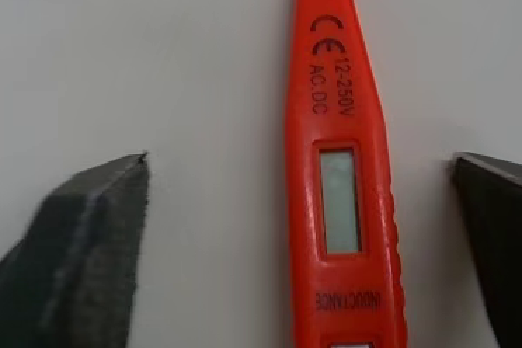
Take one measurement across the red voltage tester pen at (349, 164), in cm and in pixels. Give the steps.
Real size ≈ 1.7 cm
Edges: (287, 167), (388, 163)
Size in the image = √((388 − 287)² + (167 − 163)²) = 101 px
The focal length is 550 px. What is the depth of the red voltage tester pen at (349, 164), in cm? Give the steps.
Distance = focal length × real size / size in the image = 550 × 1.7 / 101 = 9.3 cm
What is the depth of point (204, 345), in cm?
9.3
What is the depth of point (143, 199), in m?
0.10
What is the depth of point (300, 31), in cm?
10.2
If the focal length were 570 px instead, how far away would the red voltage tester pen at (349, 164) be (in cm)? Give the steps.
Distance = focal length × real size / size in the image = 570 × 1.7 / 101 = 9.6 cm
